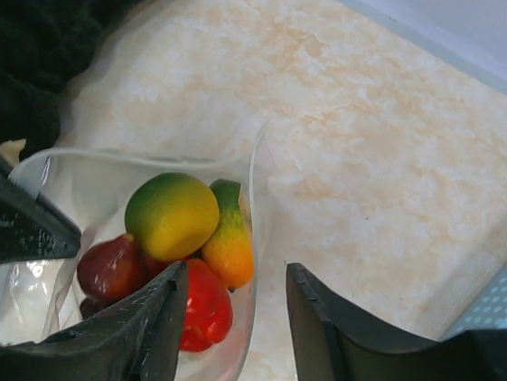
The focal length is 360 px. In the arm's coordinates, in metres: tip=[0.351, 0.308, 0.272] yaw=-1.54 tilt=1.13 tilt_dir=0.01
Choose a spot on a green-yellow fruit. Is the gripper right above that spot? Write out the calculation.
Green-yellow fruit: pixel (171, 215)
Where the gripper would land: (234, 290)
Error right in the picture ≈ -0.048 m
Error up in the picture ≈ 0.051 m
Picture right, in the arm's axes = (cos(yaw), sin(yaw)) = (cos(-1.54), sin(-1.54)) = (0.031, -1.000)
Picture up, in the arm's axes = (-sin(yaw), cos(yaw)) = (1.000, 0.031)
Move = error right * picture right + error up * picture up = -0.048 * (0.031, -1.000) + 0.051 * (1.000, 0.031) = (0.050, 0.050) m
New position = tip + move = (0.351, 0.308) + (0.050, 0.050) = (0.401, 0.358) m
Distance to move = sqrt(0.050^2 + 0.050^2) = 0.071 m
Lined up (within 0.02 m)? 0.071 >= 0.02, so no
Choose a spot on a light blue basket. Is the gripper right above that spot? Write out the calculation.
Light blue basket: pixel (504, 305)
Where the gripper would land: (234, 290)
Error right in the picture ≈ 0.259 m
Error up in the picture ≈ -0.014 m
Picture right, in the arm's axes = (cos(yaw), sin(yaw)) = (cos(-1.54), sin(-1.54)) = (0.031, -1.000)
Picture up, in the arm's axes = (-sin(yaw), cos(yaw)) = (1.000, 0.031)
Move = error right * picture right + error up * picture up = 0.259 * (0.031, -1.000) + (-0.014) * (1.000, 0.031) = (-0.006, -0.259) m
New position = tip + move = (0.351, 0.308) + (-0.006, -0.259) = (0.345, 0.049) m
Distance to move = sqrt((-0.006)^2 + (-0.259)^2) = 0.259 m
Lined up (within 0.02 m)? 0.259 >= 0.02, so no
